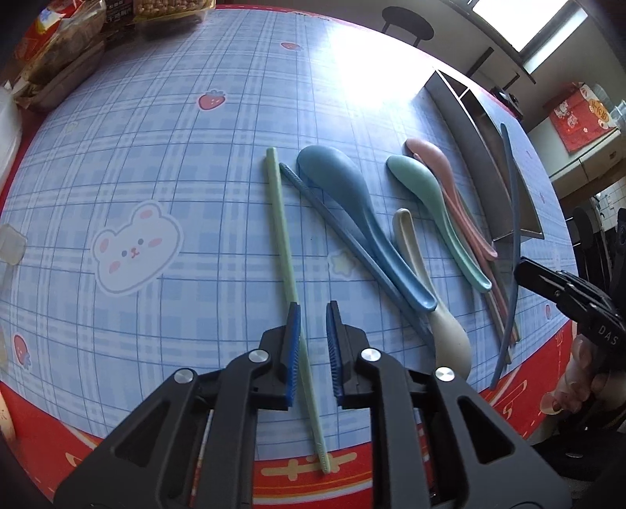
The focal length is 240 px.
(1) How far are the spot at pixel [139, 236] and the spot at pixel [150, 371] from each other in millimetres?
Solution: 82
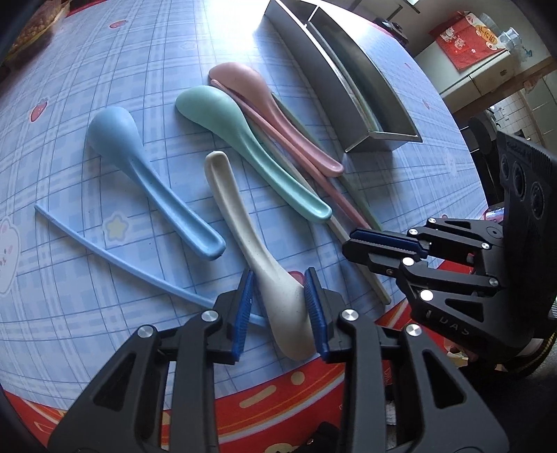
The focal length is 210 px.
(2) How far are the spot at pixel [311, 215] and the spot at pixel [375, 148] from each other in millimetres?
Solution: 114
